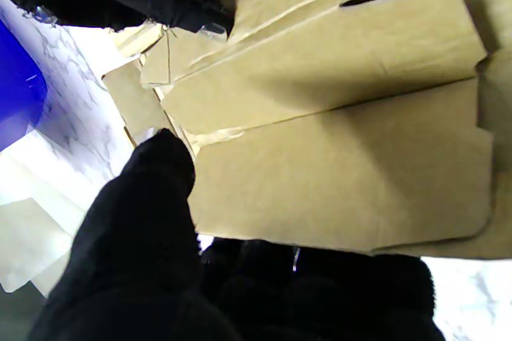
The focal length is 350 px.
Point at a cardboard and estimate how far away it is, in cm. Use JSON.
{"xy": [392, 46], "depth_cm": 10.8}
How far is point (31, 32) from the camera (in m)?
0.288
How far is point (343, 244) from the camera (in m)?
0.101
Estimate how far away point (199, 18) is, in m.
0.143
